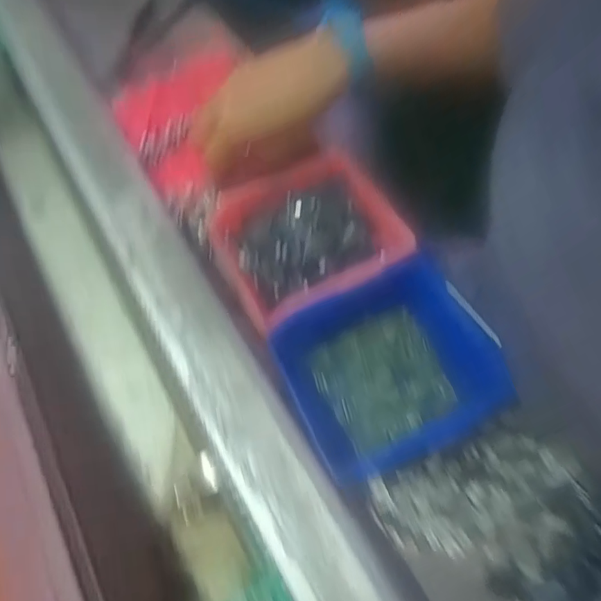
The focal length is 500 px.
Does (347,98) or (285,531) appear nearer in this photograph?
(285,531)

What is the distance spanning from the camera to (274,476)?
303mm

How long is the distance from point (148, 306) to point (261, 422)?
0.126 metres

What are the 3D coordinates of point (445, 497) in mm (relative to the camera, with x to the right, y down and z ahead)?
(100, 137, 344)

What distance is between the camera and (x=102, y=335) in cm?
53.3

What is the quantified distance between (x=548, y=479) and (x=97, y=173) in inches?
16.62

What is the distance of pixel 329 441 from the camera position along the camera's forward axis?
0.360 metres

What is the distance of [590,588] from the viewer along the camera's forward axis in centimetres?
31.0

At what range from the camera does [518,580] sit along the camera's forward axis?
32.0 cm

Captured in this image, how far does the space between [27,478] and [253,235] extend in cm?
24.1

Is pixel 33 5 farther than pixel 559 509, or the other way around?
pixel 33 5

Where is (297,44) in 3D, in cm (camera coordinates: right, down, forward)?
(-0.2, -20.2, 39.3)

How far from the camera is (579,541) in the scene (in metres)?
0.322

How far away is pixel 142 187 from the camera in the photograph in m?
0.442

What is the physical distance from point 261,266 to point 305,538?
20.8cm

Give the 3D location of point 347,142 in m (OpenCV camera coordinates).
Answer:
(0.042, -0.142, 0.448)

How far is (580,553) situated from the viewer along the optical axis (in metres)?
0.319

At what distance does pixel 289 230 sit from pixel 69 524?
0.259 m

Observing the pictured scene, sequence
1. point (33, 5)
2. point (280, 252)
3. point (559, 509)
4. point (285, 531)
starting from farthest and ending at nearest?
point (33, 5) > point (280, 252) > point (559, 509) > point (285, 531)

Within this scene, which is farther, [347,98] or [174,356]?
[347,98]

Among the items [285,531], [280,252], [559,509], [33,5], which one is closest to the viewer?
[285,531]

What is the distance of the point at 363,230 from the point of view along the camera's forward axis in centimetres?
41.4

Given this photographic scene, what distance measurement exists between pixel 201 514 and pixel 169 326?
0.153 metres
